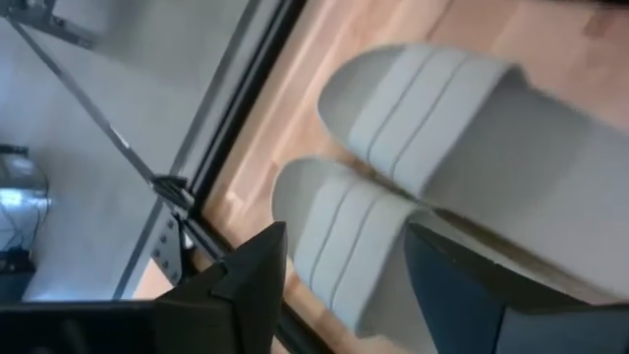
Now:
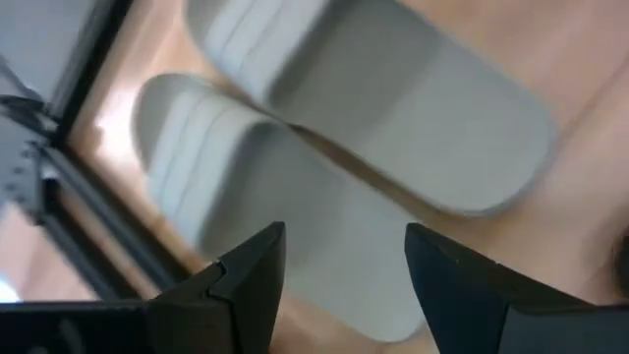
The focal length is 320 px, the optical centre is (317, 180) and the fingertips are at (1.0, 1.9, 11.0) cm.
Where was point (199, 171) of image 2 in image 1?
[355, 258]
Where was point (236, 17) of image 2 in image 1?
[381, 117]
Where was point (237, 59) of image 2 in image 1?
[388, 157]
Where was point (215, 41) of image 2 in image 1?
[360, 138]
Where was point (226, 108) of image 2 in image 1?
[376, 198]
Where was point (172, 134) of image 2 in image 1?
[321, 219]
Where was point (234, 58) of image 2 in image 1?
[384, 156]
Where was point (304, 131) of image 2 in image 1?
[449, 215]
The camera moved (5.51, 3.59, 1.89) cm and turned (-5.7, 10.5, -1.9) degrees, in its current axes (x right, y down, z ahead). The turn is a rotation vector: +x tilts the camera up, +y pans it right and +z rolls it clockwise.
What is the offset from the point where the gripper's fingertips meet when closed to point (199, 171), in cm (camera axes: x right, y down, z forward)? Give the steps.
Same point in image 1: (355, 258)
Lens distortion: small
Corrected for the turn = (355, 258) rotated by (5.7, -10.5, 1.9) degrees = (294, 225)
Shift in x = 294 - 199 = 95 px
Pixels from centre = 294 - 317 = -23 px
Depth = (focal length * move right - pixels from centre * move ahead) / shift = (320 * 5.51 - (-23) * 1.89) / 95 = (1763.2 - (-43.47)) / 95 = 1806.67 / 95 = 19.0 cm
Right of the camera = (x - centre x) * depth / focal length = (199 - 317) * 19.0 / 320 = -7.0 cm
Down from the camera = (y - centre y) * depth / focal length = (171 - 180) * 19.0 / 320 = -0.5 cm
Offset = (right, down, depth) - fingertips = (-7.0, -0.5, 19.0) - (1.0, 1.9, 11.0) = (-8.0, -2.4, 8.0) cm
Would closing now pinch that exact spot? no
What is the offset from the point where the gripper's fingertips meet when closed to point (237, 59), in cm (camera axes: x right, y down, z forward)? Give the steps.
Same point in image 1: (388, 157)
Lens distortion: small
Corrected for the turn = (388, 157) rotated by (5.7, -10.5, 1.9) degrees = (330, 127)
Shift in x = 330 - 237 = 93 px
Pixels from centre = 330 - 317 = 13 px
Depth = (focal length * move right - pixels from centre * move ahead) / shift = (320 * 5.51 - 13 * 1.89) / 93 = (1763.2 - 24.57) / 93 = 1738.63 / 93 = 18.7 cm
Right of the camera = (x - centre x) * depth / focal length = (237 - 317) * 18.7 / 320 = -4.7 cm
Down from the camera = (y - centre y) * depth / focal length = (59 - 180) * 18.7 / 320 = -7.1 cm
Offset = (right, down, depth) - fingertips = (-4.7, -7.1, 18.7) - (1.0, 1.9, 11.0) = (-5.7, -9.0, 7.7) cm
Would closing now pinch that exact spot? no
